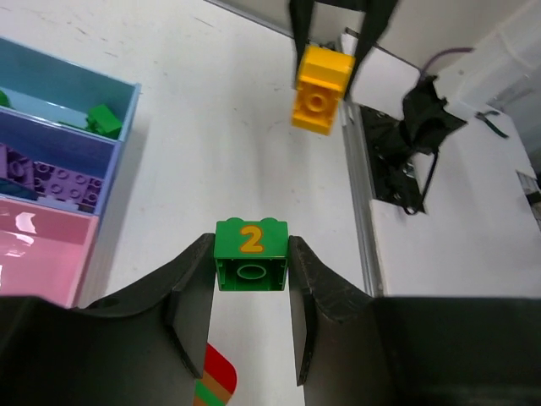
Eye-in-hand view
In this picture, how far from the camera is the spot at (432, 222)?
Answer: 0.572 m
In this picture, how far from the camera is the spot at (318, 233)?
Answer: 0.455 m
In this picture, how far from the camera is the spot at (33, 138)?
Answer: 0.295 m
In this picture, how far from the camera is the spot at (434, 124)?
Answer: 0.478 m
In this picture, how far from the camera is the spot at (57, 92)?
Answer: 0.346 m
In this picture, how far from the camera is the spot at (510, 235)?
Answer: 0.674 m
